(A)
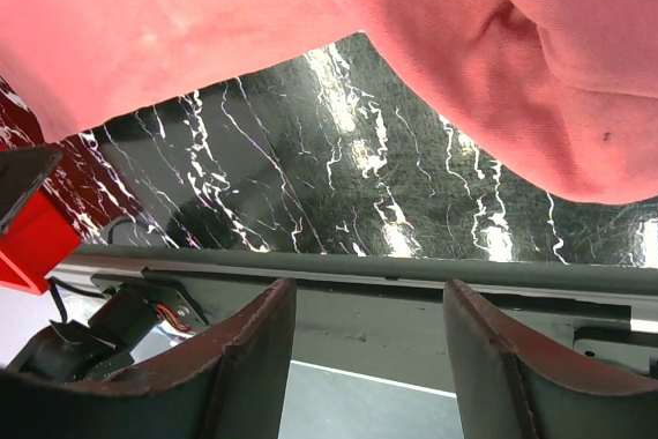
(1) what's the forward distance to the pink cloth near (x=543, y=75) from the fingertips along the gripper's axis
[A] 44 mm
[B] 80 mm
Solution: [B] 80 mm
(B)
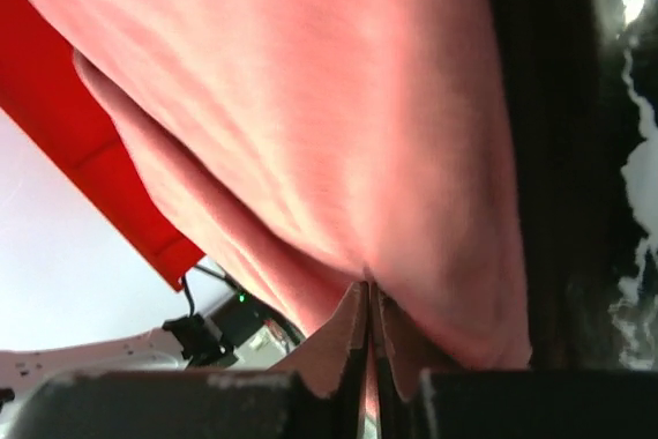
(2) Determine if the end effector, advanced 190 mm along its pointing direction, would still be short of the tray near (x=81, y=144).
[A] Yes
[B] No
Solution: [A] Yes
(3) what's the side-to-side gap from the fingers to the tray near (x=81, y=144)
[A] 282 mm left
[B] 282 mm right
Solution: [A] 282 mm left
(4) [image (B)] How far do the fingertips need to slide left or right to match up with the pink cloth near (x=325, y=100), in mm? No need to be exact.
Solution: 8 mm left.
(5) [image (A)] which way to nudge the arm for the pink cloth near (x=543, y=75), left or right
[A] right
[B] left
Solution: [A] right
